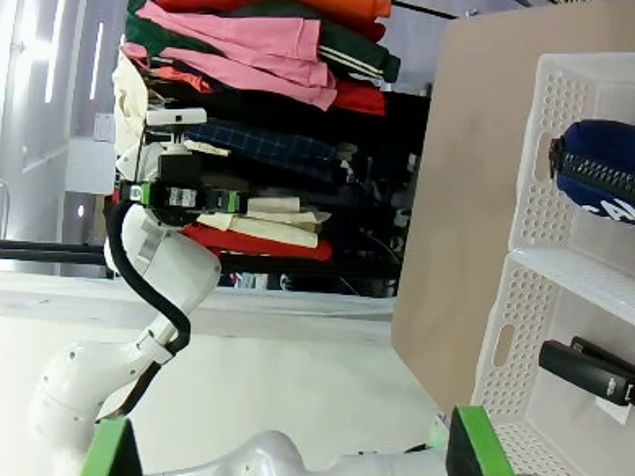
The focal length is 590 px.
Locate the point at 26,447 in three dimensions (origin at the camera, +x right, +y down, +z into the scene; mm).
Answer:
(-1029, 743, 1829)

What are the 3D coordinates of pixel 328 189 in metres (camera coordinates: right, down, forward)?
(0.039, -0.174, 2.131)

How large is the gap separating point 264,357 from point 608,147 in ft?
5.572

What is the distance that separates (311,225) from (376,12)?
2.584 ft

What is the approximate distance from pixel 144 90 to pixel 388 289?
1615 mm

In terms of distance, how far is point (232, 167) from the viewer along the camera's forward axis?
2.028 meters

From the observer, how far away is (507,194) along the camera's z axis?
0.759 metres

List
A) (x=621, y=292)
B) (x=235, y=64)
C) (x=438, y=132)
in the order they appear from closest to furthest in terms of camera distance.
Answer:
(x=621, y=292) < (x=438, y=132) < (x=235, y=64)

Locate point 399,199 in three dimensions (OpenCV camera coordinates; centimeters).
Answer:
(48.3, -22.5, 343.7)

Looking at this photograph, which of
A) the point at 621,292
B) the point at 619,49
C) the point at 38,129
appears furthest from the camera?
the point at 38,129

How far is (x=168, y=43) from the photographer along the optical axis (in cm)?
183.4

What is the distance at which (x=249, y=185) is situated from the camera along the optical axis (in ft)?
6.789

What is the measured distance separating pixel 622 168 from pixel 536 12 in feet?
1.208

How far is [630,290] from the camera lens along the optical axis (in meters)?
0.476

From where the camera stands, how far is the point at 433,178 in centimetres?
97.9

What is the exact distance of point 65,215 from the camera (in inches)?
223.16

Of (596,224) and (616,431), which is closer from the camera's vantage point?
(616,431)

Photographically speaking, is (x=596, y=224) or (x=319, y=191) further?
(x=319, y=191)

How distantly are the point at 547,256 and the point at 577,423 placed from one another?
180mm

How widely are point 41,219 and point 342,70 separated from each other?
3893 millimetres

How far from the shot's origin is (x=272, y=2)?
1822 millimetres

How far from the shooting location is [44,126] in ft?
15.376

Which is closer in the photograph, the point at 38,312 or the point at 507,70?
the point at 507,70
